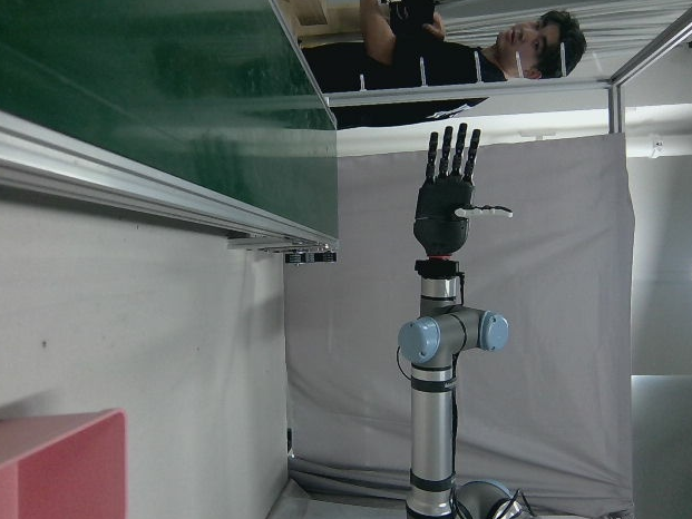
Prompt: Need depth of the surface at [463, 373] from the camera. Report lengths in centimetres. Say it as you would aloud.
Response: one hundred forty-two centimetres

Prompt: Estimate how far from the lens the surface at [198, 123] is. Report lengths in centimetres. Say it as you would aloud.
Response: thirty-nine centimetres

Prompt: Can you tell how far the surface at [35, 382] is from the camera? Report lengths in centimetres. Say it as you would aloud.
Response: forty-nine centimetres

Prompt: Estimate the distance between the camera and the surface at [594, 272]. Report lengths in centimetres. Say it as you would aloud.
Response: one hundred thirty-six centimetres

